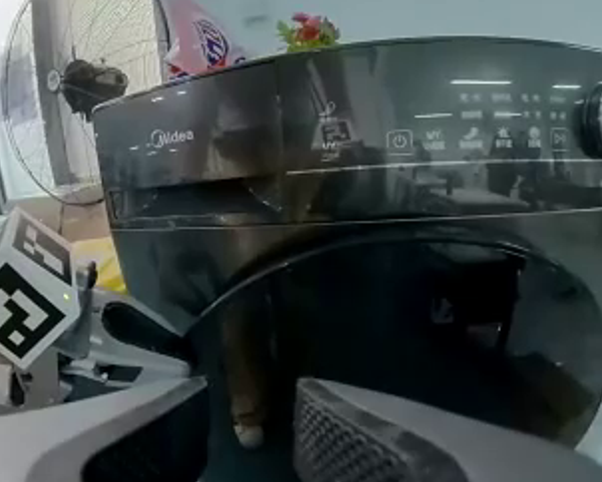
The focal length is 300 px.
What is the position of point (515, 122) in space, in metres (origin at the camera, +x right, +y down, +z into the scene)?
(0.164, -0.087, 0.201)

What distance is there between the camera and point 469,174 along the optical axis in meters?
0.216

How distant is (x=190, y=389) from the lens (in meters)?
0.087

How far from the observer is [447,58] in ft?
0.638

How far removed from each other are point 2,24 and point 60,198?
1.700 m

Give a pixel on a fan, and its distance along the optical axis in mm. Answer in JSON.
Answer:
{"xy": [96, 34], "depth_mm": 861}

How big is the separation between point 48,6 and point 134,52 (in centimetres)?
114.1

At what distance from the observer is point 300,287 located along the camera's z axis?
25.9 centimetres

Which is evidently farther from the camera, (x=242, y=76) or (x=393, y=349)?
(x=393, y=349)

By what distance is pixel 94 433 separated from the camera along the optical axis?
0.191 feet

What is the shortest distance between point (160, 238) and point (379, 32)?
912mm

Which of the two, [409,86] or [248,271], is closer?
[409,86]

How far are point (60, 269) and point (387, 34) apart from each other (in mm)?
1011

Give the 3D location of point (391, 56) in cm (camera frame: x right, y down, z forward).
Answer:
(6.9, -13.3, 20.0)

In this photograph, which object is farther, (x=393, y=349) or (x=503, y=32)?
(x=503, y=32)

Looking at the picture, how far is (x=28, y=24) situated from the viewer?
117.6 cm

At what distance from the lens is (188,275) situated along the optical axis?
28.7 centimetres

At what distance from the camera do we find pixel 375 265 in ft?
0.800
